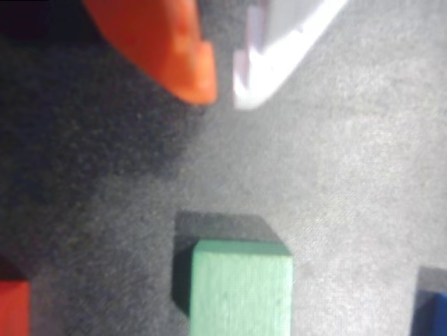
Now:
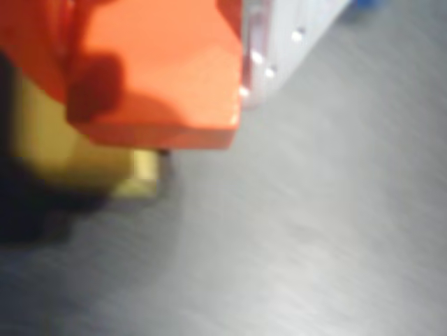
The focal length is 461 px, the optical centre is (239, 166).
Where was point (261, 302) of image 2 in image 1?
out of view
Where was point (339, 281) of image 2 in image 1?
out of view
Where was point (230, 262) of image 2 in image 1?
out of view
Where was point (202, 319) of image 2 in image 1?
out of view
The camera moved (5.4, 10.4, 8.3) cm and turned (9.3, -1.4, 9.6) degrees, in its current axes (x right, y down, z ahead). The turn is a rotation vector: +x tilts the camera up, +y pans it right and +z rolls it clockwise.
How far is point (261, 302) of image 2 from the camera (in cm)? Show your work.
In image 1: out of view, so can't triangulate
Estimated depth ≈ 14.9 cm
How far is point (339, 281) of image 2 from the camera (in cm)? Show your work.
In image 1: out of view, so can't triangulate
Estimated depth ≈ 15.8 cm
